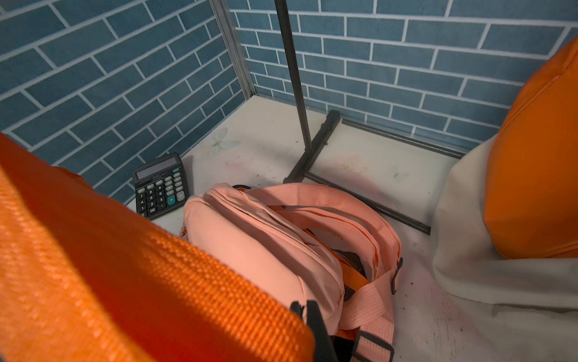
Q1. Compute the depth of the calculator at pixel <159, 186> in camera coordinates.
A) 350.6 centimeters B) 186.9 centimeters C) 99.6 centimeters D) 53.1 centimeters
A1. D)

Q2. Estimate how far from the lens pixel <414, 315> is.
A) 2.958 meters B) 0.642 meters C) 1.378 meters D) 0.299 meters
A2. D)

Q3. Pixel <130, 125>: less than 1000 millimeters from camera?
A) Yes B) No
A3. A)

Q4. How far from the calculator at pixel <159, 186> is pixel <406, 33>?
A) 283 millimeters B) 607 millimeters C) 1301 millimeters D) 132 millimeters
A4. B)

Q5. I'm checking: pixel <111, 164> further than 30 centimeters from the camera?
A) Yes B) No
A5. A)

